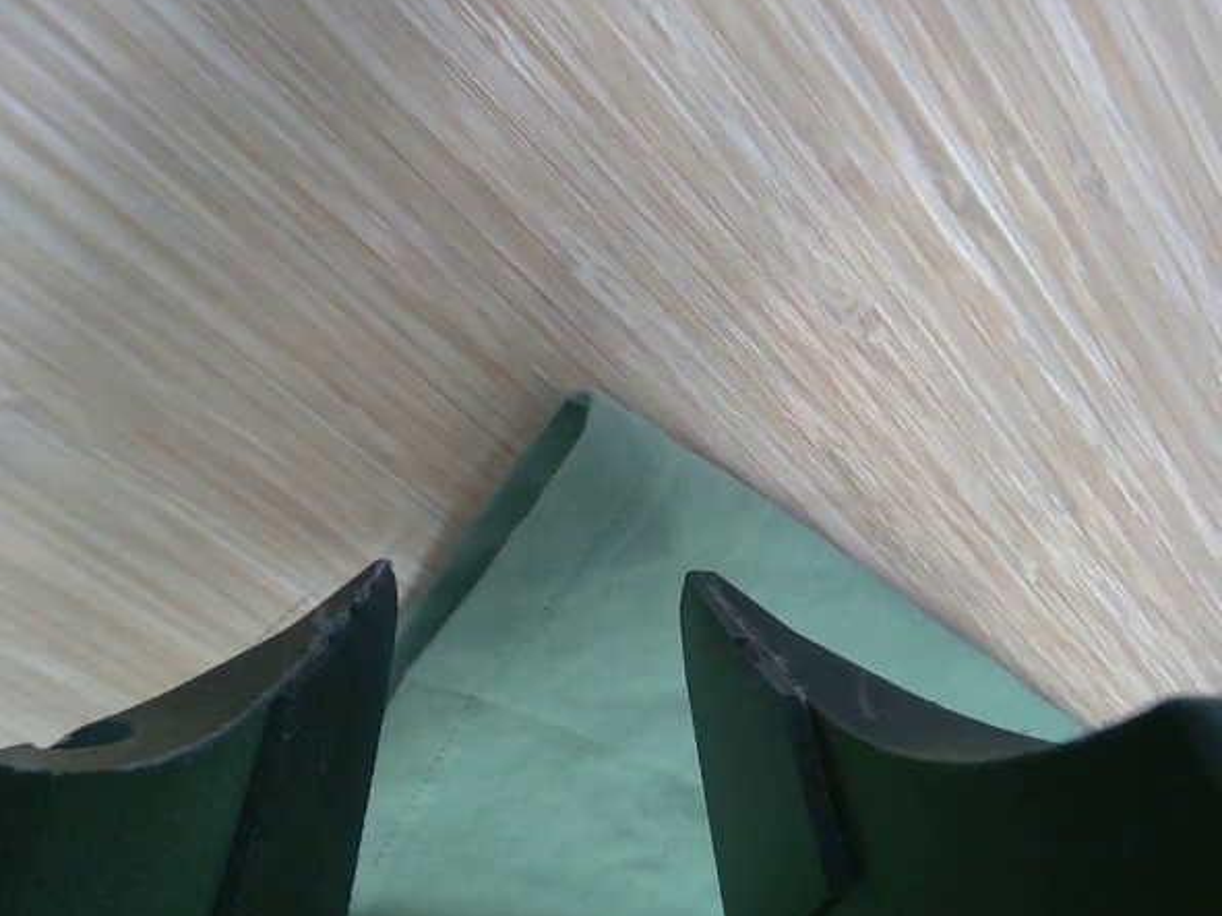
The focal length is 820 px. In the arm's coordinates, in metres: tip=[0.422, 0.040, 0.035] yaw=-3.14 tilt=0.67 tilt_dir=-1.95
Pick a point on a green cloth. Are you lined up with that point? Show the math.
Green cloth: pixel (534, 838)
Going straight down, the gripper lands at: (516, 545)
Error right in the image: about 0.005 m
Error up in the image: about -0.076 m
Image right, in the arm's axes = (cos(yaw), sin(yaw)) = (cos(-3.14), sin(-3.14)) = (-1.000, -0.002)
Image up, in the arm's axes = (-sin(yaw), cos(yaw)) = (0.002, -1.000)
Move = error right * image right + error up * image up = 0.005 * (-1.000, -0.002) + (-0.076) * (0.002, -1.000) = (-0.005, 0.076) m
Target = tip + move = (0.422, 0.040) + (-0.005, 0.076) = (0.417, 0.116) m
Length of the move = sqrt((-0.005)^2 + 0.076^2) = 0.076 m
Lined up (within 0.02 m)? 0.076 >= 0.02, so no
